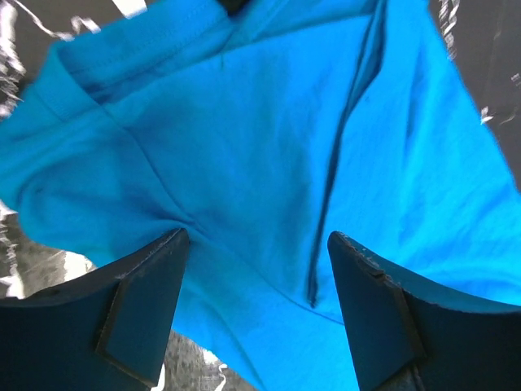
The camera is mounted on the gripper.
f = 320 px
- How far ahead, along the approach direction, is the blue cloth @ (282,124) from the gripper fingers? Roughly is fine. Reply in plain English.
- 5 cm.
- Gripper needs to go left or right to reach the blue cloth? Reply in plain English.
- For the blue cloth, it's right.
